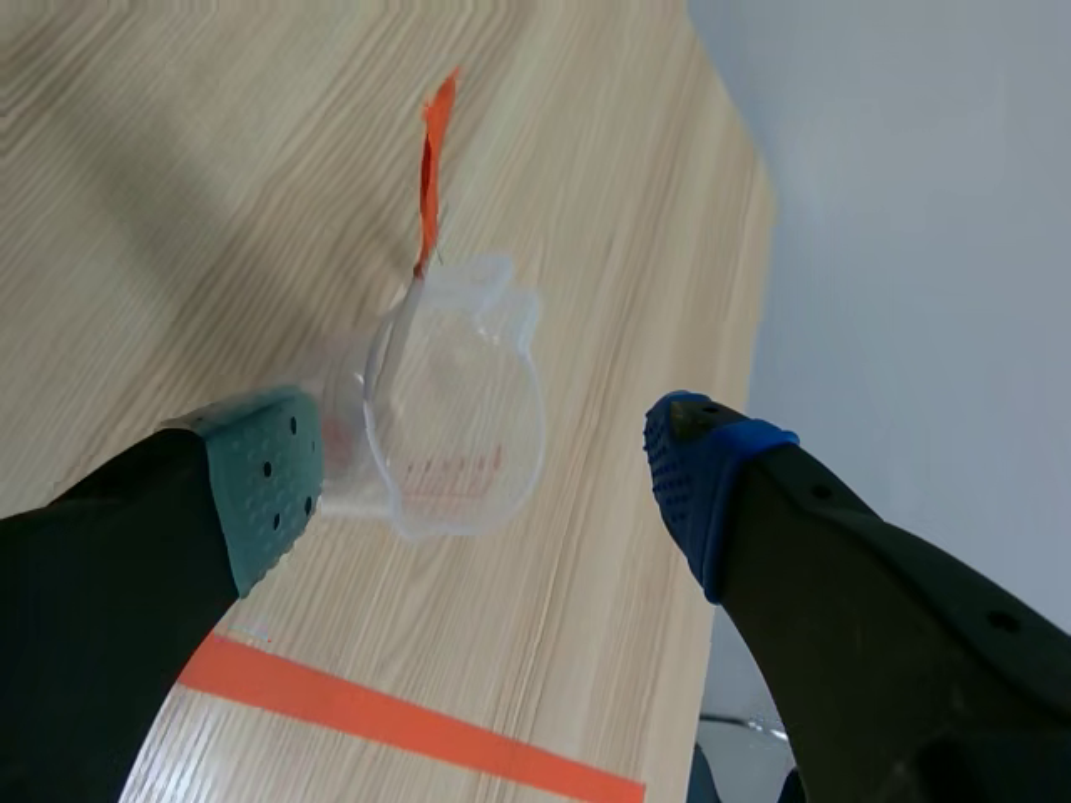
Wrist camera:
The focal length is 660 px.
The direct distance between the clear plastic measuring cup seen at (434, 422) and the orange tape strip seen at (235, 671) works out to 13.2 centimetres.
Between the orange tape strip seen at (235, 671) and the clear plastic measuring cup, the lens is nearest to the orange tape strip.
